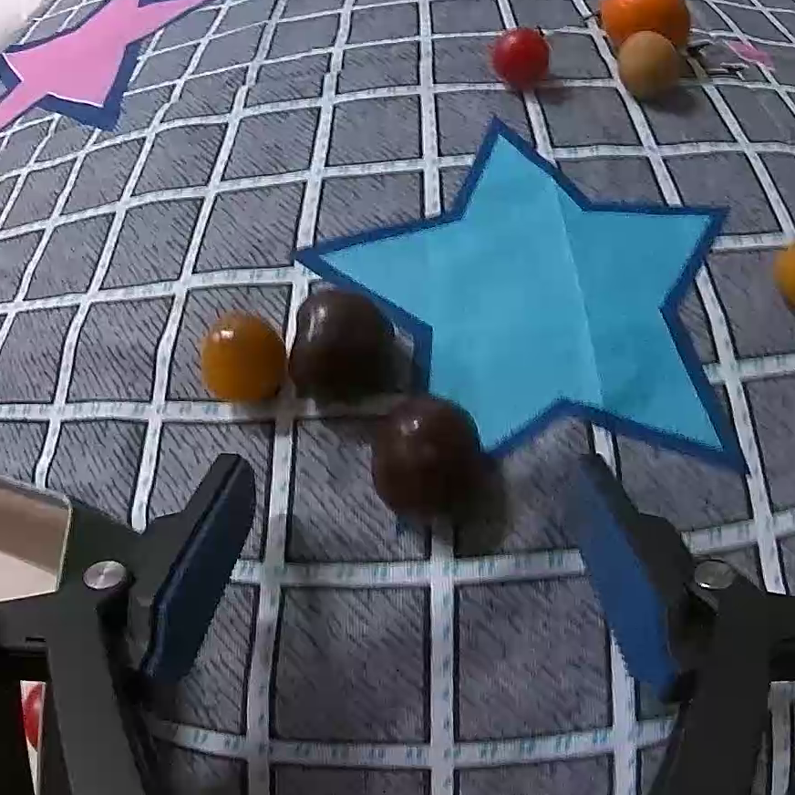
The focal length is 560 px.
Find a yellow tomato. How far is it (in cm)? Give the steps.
Pixel: (243, 356)
Opposite edges: (243, 312), (243, 405)
Size in pixels = 405 − 312 = 93 px
Physical size ≈ 2.4 cm
Distance from the camera = focal length × physical size / size in pixels = 560 × 2.4 / 93 = 14.5 cm
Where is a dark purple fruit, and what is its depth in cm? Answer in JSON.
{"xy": [429, 457], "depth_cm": 11.1}
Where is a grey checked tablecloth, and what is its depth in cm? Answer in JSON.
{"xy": [367, 677], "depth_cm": 10.4}
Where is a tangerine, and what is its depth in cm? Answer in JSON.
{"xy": [645, 10], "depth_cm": 18.8}
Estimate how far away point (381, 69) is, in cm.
22.1
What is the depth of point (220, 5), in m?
0.29
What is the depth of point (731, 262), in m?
0.15
